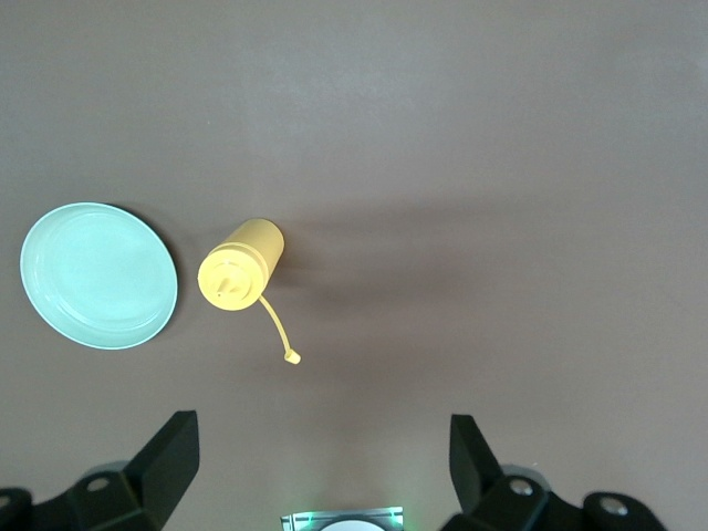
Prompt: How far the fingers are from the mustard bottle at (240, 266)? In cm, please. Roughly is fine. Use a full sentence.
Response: Measured from the fingertips, the mustard bottle at (240, 266) is 26 centimetres away.

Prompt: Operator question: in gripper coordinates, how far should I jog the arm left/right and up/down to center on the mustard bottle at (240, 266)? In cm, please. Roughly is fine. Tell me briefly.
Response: Shift 10 centimetres to the left and 3 centimetres up.

